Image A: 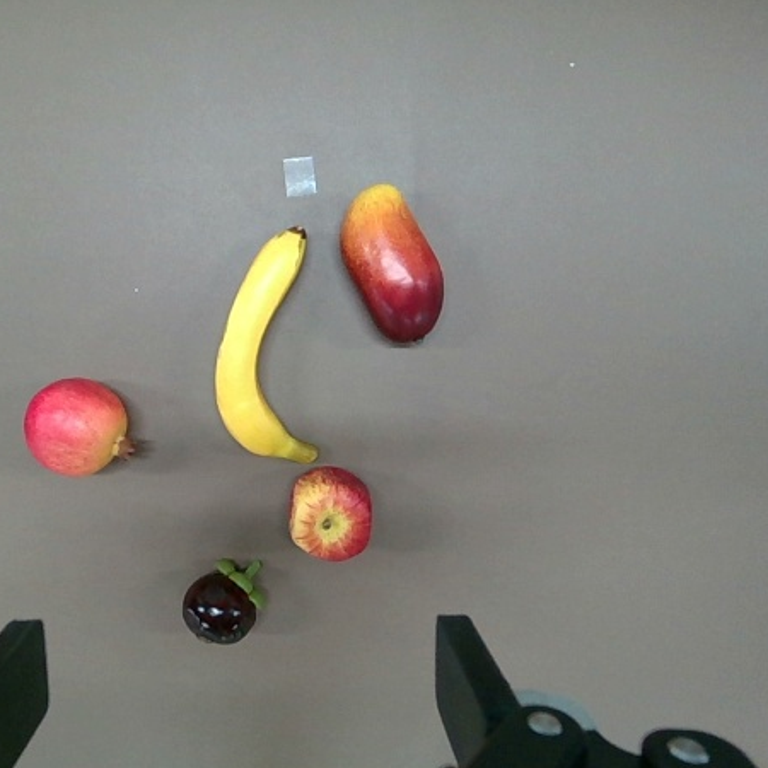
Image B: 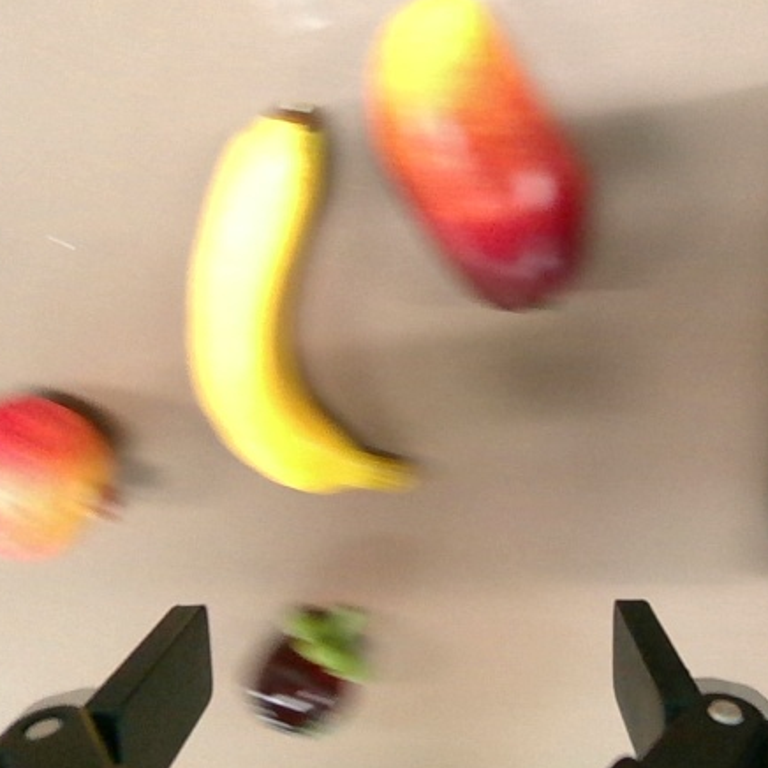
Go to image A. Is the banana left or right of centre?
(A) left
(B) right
A
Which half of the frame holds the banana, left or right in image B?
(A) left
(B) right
A
